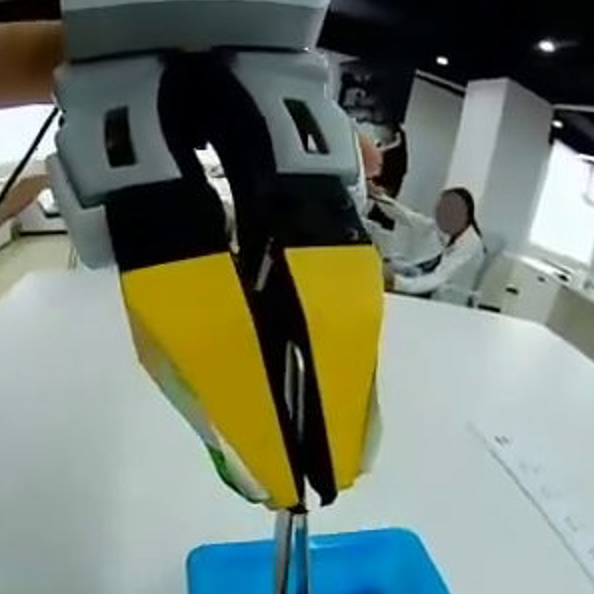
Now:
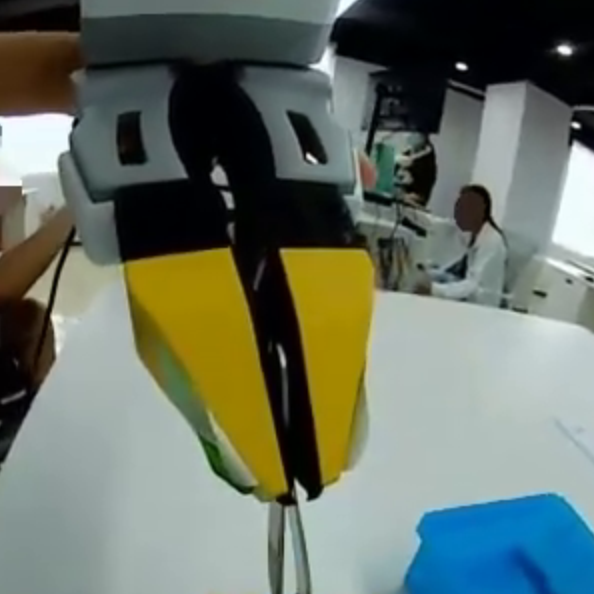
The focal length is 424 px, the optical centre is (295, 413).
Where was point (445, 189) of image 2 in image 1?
[417, 183]
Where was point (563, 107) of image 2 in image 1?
[543, 104]
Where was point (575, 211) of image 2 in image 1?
[553, 210]
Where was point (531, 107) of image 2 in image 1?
[511, 103]
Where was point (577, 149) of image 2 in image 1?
[557, 147]
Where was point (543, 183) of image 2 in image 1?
[520, 180]
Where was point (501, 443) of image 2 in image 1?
[390, 454]
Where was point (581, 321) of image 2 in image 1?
[552, 321]
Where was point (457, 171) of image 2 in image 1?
[430, 165]
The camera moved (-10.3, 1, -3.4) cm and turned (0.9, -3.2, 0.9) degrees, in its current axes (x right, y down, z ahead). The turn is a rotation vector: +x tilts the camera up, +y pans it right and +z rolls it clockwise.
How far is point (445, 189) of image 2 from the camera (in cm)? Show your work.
In image 1: (417, 183)
Lens distortion: too large to triangulate
Estimated depth ≈ 406.1 cm
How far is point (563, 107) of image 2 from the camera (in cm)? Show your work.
In image 1: (543, 104)
Lens distortion: too large to triangulate
Estimated depth ≈ 288.7 cm
